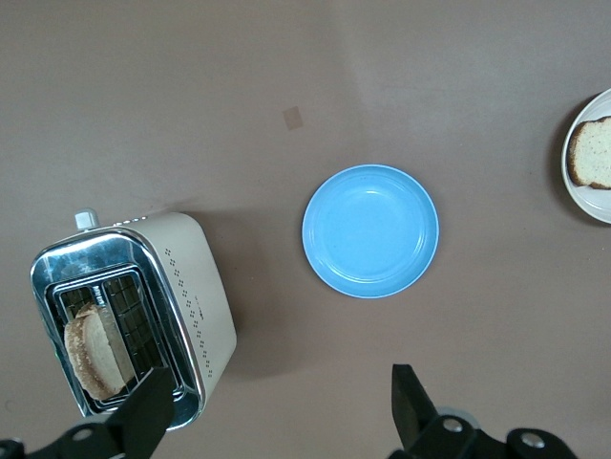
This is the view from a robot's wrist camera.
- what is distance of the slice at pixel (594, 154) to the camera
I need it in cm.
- 52.1 cm
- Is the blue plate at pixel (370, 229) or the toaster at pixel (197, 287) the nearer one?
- The toaster
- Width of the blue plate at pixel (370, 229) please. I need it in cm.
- 20.3 cm
